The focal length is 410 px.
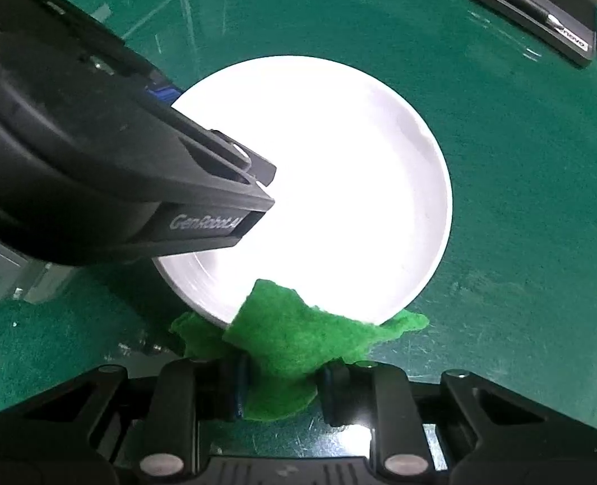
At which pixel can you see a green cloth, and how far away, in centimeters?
(294,342), 11.9 centimeters

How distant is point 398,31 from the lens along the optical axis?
25.1 cm

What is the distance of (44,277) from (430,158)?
7.45 inches

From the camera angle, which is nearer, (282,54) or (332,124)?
(332,124)

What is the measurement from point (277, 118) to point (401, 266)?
8.1cm

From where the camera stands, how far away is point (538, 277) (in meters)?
0.203

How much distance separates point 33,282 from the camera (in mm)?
181

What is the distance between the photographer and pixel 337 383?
103 mm

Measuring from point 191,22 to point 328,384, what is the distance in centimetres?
24.0

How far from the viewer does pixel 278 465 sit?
0.058 metres

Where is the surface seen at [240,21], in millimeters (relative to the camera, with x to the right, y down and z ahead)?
(-36, -144, 243)

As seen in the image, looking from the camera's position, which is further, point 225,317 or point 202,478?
point 225,317

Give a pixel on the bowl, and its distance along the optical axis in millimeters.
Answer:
(345,190), 178 millimeters

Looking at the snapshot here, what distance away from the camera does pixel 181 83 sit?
0.223 metres

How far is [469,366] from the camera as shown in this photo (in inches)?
7.30

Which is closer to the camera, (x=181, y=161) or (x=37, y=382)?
(x=181, y=161)

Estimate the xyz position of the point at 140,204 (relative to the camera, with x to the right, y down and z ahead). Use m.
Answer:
(-0.025, -0.006, 0.064)

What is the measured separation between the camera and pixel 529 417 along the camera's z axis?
0.229 ft

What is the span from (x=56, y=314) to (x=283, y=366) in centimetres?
12.8
